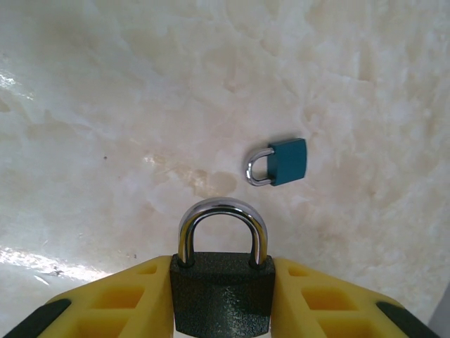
Query: If the items were numbered upward starting from the bottom of the picture, which of the steel shackle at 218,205 or the dark grey padlock at 222,290 gets the smaller number?
Result: The dark grey padlock.
Query: In a mirror-image copy of the picture, is the steel shackle farther right than the small blue padlock at 286,155?
Result: Yes.
Query: If the arm must stay on the far side of the small blue padlock at 286,155 from the steel shackle, which side of the small blue padlock at 286,155 should it be on, right or left?
Result: Right.
